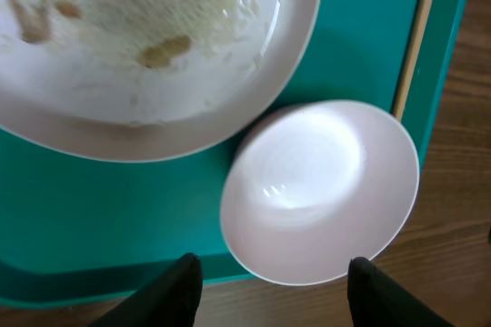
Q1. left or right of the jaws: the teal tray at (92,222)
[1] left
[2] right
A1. 1

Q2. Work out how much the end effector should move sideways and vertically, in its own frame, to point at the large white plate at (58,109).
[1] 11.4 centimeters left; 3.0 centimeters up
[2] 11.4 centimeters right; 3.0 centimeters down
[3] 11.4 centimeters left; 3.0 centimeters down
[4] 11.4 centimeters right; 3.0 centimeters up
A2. 1

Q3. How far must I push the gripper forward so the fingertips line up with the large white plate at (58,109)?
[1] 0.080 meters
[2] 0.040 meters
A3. 1

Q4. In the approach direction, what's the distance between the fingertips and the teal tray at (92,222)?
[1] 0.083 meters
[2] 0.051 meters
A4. 1

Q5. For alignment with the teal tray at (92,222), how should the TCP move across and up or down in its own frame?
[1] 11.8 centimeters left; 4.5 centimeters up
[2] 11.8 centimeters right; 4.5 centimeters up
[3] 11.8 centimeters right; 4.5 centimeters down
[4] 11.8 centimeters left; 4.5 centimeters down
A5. 4

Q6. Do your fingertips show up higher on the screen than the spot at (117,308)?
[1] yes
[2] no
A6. 1

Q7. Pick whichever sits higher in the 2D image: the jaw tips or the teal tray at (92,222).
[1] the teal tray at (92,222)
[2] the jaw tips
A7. 1

